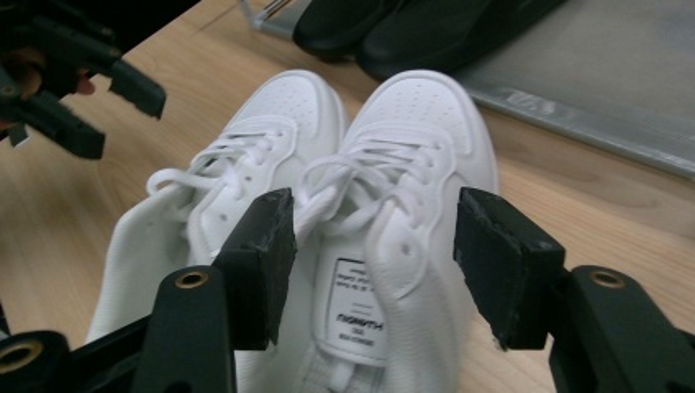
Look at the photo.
Query: Give me the range from the camera to the point at <581, 190>. I need it in m.
Result: 0.227 m.
Query: how far away is the point at <645, 164> from the camera in this shot
I need it in m.
Result: Maybe 0.226 m.
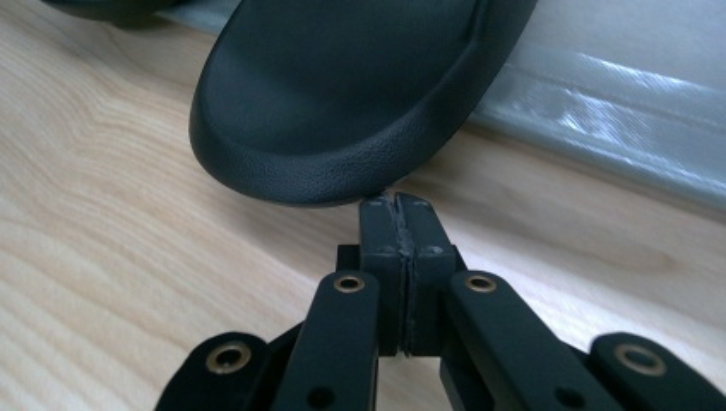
Query: Give me the range from the camera to the point at <144, 345>. I need it in m.
Result: 0.124 m.
Query: how far away is the point at <541, 213> from the camera in this shot
I need it in m.
Result: Maybe 0.124 m.
